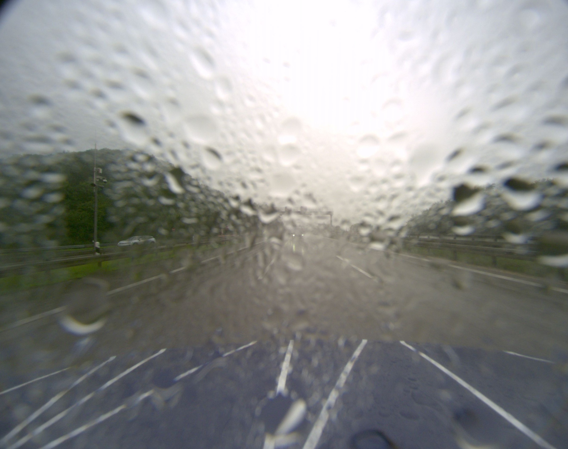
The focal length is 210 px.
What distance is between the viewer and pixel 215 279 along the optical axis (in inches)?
303

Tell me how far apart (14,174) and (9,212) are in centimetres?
1126

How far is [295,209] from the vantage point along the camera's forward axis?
54.5m

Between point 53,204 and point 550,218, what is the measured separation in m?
104

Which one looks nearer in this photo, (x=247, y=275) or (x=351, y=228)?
(x=247, y=275)

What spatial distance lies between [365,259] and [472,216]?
51774 millimetres

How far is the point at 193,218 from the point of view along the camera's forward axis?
57816 mm

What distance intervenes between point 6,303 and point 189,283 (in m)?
4.55

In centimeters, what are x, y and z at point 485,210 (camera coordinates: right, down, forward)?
(4358, -286, 4454)

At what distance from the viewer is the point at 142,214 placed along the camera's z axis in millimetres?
77636

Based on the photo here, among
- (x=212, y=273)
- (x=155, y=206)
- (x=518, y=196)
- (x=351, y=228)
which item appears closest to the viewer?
(x=212, y=273)

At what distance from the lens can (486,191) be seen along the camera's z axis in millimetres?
49105

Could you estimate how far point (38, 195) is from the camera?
6558 centimetres

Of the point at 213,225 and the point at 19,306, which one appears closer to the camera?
the point at 19,306

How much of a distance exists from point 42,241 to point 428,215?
97.8 meters

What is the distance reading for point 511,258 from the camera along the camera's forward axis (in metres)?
6.78

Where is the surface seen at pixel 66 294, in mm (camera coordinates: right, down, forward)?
(-6391, 2066, 6553)

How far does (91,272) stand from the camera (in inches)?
381

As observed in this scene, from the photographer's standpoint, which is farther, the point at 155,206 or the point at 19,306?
the point at 155,206

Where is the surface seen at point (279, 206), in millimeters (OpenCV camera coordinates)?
(-818, -4176, 52126)

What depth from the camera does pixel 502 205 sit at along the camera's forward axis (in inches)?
1635

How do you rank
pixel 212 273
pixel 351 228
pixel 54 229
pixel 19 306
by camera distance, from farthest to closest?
1. pixel 54 229
2. pixel 351 228
3. pixel 212 273
4. pixel 19 306

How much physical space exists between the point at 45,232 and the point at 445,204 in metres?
99.8
